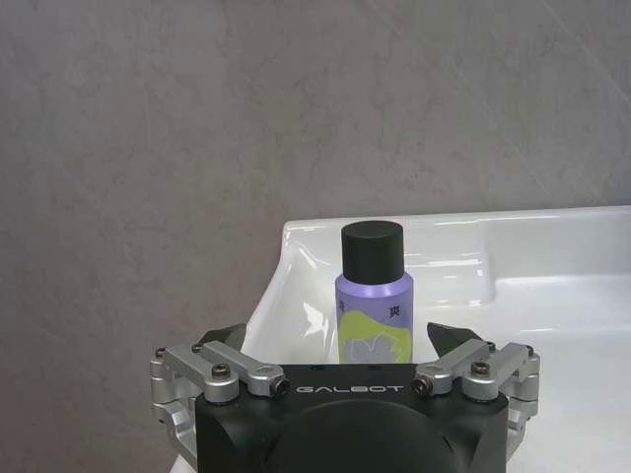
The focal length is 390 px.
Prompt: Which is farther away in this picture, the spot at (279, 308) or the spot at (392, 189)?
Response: the spot at (392, 189)

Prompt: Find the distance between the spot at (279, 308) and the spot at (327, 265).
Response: about 101 millimeters

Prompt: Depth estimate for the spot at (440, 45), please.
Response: about 377 millimeters

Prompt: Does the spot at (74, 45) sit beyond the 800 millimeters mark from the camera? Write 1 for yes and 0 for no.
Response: 0

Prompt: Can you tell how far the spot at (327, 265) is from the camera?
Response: about 409 millimeters

